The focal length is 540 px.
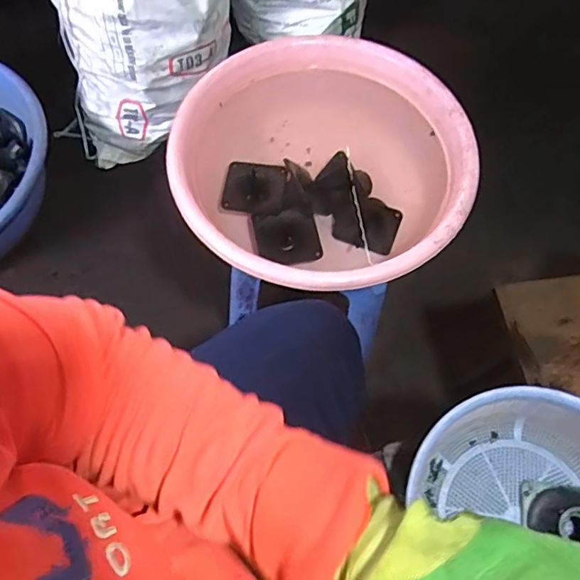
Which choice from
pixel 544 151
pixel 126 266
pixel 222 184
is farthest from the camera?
pixel 544 151

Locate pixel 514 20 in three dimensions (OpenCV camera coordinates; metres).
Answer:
(0.710, -0.849, 1.698)

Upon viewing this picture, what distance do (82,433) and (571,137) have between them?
171.2cm

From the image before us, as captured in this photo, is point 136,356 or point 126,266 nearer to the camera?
point 136,356

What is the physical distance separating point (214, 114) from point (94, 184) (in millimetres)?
704

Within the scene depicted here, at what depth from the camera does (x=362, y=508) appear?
0.249 m

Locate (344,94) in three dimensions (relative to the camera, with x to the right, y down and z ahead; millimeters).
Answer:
(86, -310, 855)

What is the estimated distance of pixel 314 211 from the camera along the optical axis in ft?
2.745

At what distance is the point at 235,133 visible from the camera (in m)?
0.852

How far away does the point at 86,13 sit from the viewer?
3.835ft

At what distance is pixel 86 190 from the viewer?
1412 mm

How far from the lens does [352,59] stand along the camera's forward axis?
2.795 ft

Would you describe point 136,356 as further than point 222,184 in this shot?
No

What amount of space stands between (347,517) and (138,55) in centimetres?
120.4

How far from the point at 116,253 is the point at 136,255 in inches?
1.93

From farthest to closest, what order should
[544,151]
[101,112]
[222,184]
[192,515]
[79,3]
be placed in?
[544,151] > [101,112] > [79,3] > [222,184] > [192,515]

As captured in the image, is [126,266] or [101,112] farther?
[101,112]

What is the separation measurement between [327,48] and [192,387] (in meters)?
0.703

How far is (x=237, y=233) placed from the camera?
833 mm

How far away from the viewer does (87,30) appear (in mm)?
1212

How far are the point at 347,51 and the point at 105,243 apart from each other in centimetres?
62.3

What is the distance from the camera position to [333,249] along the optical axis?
2.730 ft

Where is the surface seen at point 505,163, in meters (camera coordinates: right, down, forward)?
(0.694, -0.410, 1.736)
